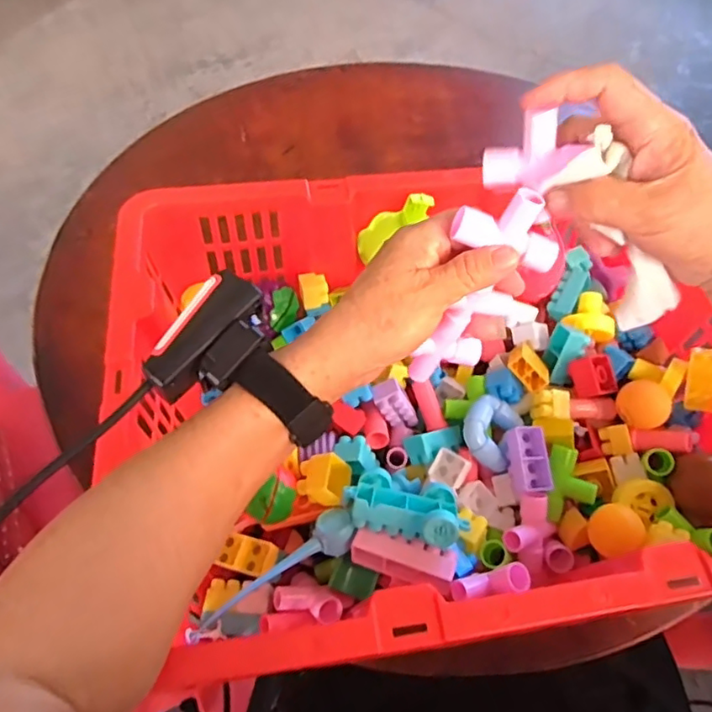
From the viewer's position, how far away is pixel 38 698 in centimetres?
23.3

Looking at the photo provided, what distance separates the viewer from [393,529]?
40.3 centimetres

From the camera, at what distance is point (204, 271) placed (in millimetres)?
506

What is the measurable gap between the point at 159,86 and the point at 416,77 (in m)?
1.033

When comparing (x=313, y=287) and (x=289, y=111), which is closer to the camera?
(x=313, y=287)

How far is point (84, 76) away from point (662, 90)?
1.625 metres

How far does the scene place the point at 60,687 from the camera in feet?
0.782

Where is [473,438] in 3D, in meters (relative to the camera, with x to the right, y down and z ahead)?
(0.089, 0.063, 0.446)

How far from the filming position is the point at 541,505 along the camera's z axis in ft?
1.407

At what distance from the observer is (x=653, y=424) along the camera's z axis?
450 millimetres

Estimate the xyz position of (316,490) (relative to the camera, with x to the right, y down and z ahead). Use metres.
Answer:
(-0.028, 0.095, 0.416)

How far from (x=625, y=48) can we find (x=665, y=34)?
0.551 ft

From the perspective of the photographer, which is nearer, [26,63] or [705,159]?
[705,159]

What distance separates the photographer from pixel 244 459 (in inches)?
11.47

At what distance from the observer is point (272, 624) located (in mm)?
403

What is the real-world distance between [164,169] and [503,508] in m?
0.560

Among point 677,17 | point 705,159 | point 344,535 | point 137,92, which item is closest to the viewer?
point 705,159

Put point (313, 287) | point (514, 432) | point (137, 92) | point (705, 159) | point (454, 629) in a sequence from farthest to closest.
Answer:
1. point (137, 92)
2. point (313, 287)
3. point (514, 432)
4. point (454, 629)
5. point (705, 159)

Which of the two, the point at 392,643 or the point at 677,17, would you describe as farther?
the point at 677,17

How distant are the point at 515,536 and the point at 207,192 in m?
0.349

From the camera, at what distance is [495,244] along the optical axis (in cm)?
31.4

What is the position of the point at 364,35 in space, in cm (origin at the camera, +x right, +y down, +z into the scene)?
(2.5, -95.5, 173.9)

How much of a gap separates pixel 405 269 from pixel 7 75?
1783 mm
